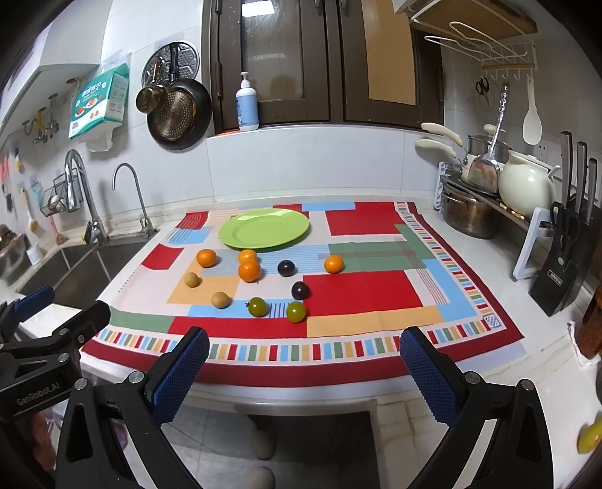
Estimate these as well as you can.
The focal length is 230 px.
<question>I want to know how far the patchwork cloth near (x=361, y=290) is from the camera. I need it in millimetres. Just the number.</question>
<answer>366</answer>
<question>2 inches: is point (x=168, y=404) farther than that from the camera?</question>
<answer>Yes</answer>
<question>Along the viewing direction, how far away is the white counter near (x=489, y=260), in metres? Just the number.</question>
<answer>0.417</answer>
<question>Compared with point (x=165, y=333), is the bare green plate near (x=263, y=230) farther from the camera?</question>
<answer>Yes</answer>
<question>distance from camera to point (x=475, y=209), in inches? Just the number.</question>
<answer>18.7</answer>
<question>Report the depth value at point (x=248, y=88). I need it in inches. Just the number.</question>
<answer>20.0</answer>
